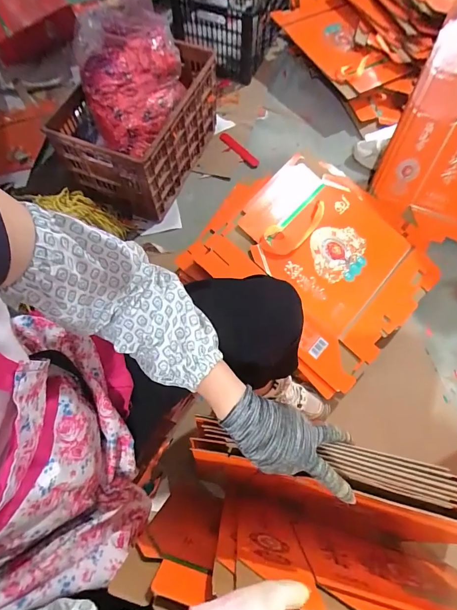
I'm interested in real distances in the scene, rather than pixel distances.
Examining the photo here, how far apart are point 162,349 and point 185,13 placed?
151.7 centimetres

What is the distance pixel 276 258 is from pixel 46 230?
63.4 centimetres

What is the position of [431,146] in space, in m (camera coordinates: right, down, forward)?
(0.555, -0.432, 0.942)

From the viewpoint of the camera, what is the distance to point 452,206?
38.96 inches

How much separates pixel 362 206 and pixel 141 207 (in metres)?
0.653

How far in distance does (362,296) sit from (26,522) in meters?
0.790

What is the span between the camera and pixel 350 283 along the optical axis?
88.1 cm

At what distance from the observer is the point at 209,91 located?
1124 millimetres

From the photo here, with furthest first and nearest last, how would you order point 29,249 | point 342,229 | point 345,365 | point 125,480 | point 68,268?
point 342,229 → point 345,365 → point 125,480 → point 68,268 → point 29,249

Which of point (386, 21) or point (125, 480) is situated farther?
point (386, 21)

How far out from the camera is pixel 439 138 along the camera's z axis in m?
0.925

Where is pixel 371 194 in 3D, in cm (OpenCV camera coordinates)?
(43.9, -33.9, 105.9)

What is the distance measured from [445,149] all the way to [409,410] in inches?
27.43

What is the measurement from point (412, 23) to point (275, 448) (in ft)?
5.450

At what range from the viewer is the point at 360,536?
2.241ft

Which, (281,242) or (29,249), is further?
(281,242)

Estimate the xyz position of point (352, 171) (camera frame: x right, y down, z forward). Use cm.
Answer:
(42.5, -45.5, 117.6)

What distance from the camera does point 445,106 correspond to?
2.936 ft

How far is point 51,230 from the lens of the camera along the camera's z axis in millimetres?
300

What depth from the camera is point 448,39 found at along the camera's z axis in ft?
2.686

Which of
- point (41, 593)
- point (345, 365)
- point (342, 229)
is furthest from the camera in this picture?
point (342, 229)

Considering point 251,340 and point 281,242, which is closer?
point 251,340

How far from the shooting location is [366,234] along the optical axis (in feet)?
3.044
